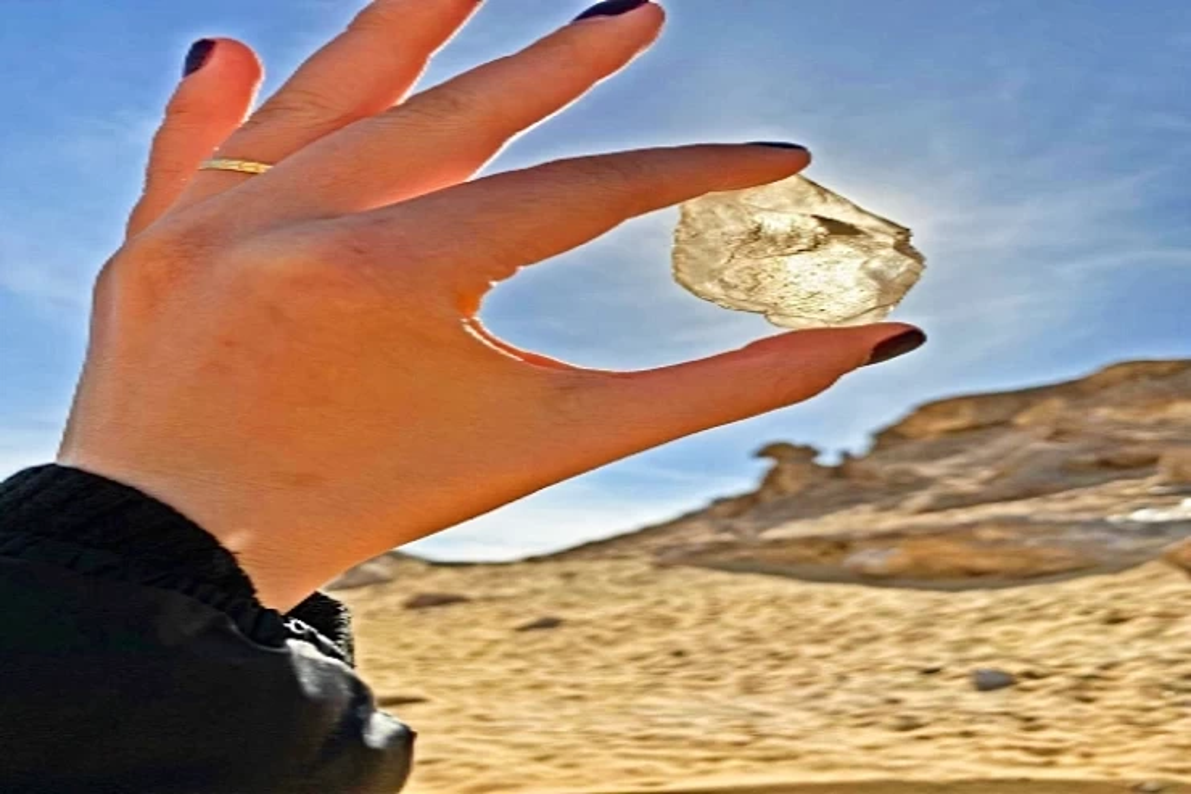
distance from camera to the gold ring seen at x=235, y=166: 16 inches.
